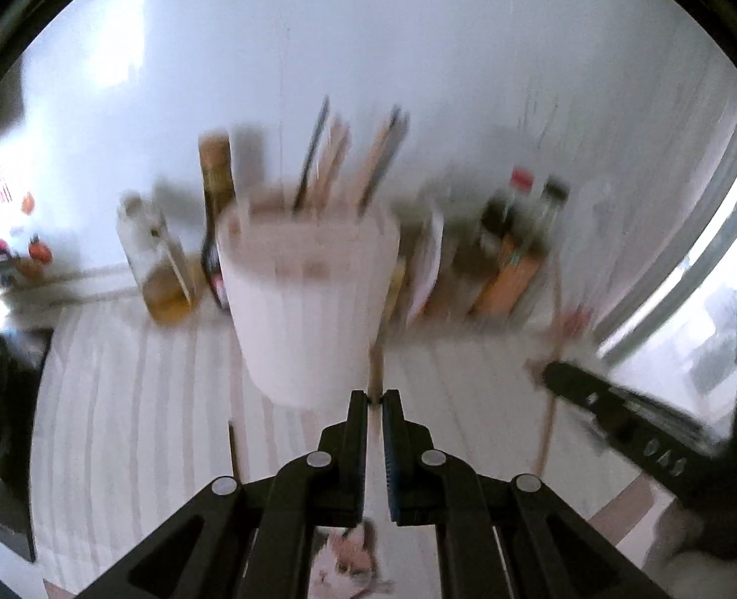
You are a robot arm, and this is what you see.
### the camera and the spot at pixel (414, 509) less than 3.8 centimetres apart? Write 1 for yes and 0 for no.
0

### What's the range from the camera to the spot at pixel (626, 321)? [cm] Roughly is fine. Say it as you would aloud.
fifty centimetres

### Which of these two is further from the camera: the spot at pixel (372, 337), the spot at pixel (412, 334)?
the spot at pixel (412, 334)

